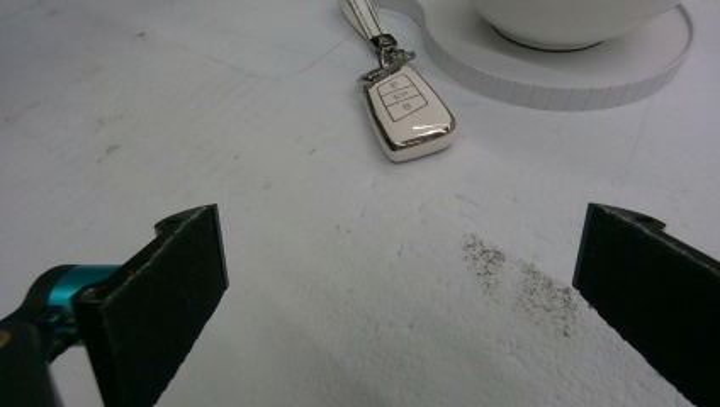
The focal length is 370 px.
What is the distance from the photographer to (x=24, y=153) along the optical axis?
9.10 inches

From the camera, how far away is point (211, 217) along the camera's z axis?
8.9 centimetres

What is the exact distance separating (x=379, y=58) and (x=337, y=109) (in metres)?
0.047

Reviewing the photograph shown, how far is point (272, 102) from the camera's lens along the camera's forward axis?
0.239m

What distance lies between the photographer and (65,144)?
0.233 metres

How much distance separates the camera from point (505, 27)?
0.221m

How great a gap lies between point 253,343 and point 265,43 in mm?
229

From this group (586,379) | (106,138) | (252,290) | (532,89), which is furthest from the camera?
(106,138)

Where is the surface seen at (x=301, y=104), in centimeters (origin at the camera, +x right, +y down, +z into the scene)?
(-3.7, -6.3, 23.5)

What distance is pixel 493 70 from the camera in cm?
22.0

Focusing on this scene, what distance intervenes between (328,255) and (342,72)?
0.142m

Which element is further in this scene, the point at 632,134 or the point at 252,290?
the point at 632,134

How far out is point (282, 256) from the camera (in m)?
0.170

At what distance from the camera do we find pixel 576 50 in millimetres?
225

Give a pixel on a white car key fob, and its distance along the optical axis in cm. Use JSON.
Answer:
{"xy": [406, 112], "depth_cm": 19.8}

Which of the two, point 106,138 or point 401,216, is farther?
point 106,138

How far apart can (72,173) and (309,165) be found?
0.142m

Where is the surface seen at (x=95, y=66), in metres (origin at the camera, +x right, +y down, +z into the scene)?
(-0.207, -0.107, 0.288)
